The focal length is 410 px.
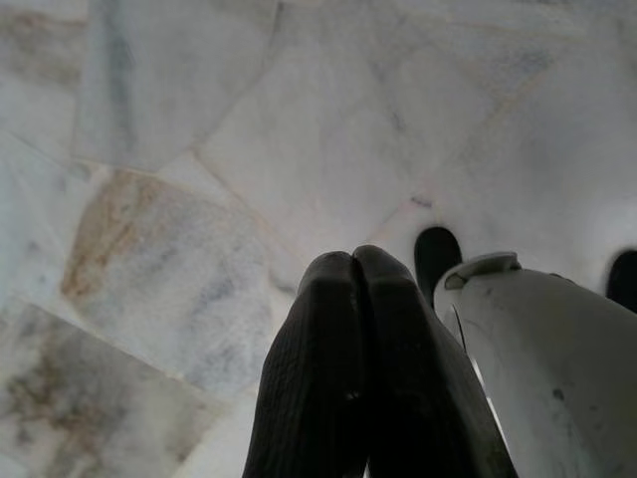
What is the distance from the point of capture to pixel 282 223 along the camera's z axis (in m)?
0.679

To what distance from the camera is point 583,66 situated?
0.586 meters

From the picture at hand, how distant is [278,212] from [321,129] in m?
0.154

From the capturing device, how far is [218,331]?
715 mm

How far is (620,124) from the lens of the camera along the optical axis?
58.1 centimetres

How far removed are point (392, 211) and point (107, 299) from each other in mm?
553

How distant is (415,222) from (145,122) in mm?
503

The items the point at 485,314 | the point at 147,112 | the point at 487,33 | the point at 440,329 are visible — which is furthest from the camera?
the point at 147,112

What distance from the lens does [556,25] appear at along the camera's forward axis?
0.590m

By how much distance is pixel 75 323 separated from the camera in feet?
2.540

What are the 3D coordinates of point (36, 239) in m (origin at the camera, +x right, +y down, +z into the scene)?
(-0.556, 0.008, 0.781)

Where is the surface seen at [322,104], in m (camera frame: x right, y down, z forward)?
(0.004, -0.214, 0.654)

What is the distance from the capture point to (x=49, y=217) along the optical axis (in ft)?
2.533

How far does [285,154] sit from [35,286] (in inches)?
22.39

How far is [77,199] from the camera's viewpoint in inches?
29.79

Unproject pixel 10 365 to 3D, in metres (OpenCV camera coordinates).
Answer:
(-0.630, 0.266, 0.811)

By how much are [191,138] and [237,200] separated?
0.136 metres

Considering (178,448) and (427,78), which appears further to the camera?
(178,448)

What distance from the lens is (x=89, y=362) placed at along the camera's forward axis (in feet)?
2.538

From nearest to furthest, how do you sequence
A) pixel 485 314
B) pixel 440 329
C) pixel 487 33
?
pixel 440 329, pixel 485 314, pixel 487 33

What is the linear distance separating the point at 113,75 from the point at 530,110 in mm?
710

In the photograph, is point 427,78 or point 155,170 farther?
point 155,170
